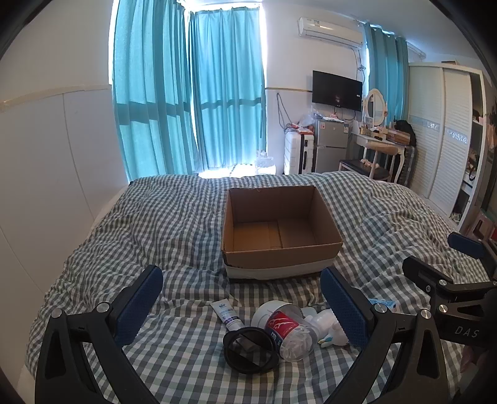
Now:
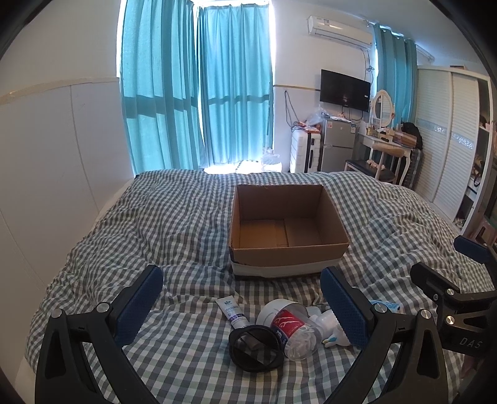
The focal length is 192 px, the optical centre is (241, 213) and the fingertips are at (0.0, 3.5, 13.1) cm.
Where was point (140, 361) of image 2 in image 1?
[136, 365]
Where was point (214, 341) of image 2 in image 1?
[210, 344]
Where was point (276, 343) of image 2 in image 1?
[270, 345]
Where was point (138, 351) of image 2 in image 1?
[134, 355]
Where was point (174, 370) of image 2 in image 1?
[169, 373]
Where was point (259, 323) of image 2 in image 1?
[253, 325]
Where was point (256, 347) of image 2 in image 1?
[252, 348]
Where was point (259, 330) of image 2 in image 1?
[253, 332]
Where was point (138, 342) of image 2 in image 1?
[134, 346]
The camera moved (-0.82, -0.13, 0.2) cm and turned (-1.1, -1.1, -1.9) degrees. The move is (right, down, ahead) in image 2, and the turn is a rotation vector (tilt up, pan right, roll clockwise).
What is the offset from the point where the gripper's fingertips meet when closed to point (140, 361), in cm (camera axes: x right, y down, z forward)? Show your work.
In image 1: (136, 365)
Lens distortion: too large to triangulate
Estimated depth ≈ 15.6 cm
Right of the camera ≈ -12.3 cm
Down from the camera ≈ 18.1 cm
From the fingertips = (right, down, depth) − fingertips = (-12.3, 18.1, 15.6) − (0.0, 3.5, 13.1) = (-12.3, 14.6, 2.5) cm
Is that point where the fingertips would close? no
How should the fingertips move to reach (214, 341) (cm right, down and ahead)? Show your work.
In image 1: (210, 344)
Lens distortion: too large to triangulate
Estimated depth ≈ 21.7 cm
Right of the camera ≈ -3.6 cm
Down from the camera ≈ 17.6 cm
From the fingertips = (right, down, depth) − fingertips = (-3.6, 17.6, 21.7) − (0.0, 3.5, 13.1) = (-3.6, 14.1, 8.6) cm
Is that point where the fingertips would close? no
